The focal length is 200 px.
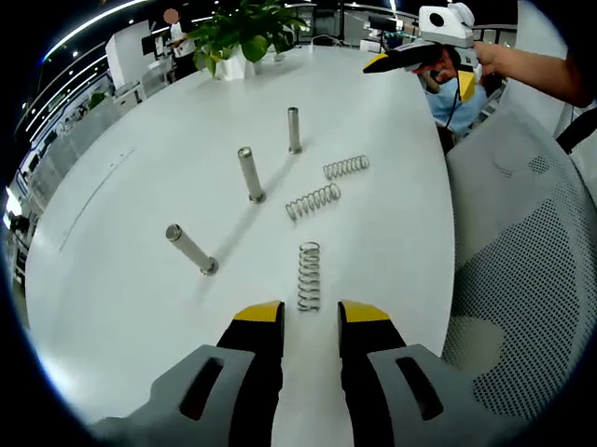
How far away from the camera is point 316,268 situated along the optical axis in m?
0.150

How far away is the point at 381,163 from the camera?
225 mm

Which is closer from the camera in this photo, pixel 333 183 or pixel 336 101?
pixel 333 183

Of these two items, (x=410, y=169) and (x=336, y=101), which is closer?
(x=410, y=169)

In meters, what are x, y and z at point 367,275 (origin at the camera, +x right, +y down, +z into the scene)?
(0.048, 0.045, 0.146)

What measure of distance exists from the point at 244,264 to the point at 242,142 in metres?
0.181

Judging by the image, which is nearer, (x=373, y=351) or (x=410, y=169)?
(x=373, y=351)

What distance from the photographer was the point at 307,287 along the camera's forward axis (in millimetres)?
142

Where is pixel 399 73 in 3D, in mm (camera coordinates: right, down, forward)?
(411, -639, 622)

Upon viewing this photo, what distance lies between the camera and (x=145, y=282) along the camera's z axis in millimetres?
136

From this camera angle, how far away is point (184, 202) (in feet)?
0.628

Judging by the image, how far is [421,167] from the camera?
224 millimetres

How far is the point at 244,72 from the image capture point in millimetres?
472

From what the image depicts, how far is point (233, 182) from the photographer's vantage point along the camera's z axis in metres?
0.206

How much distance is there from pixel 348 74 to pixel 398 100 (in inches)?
8.95

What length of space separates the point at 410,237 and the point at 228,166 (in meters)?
0.218

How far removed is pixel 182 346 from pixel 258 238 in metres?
0.117

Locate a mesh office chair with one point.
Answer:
(522, 280)
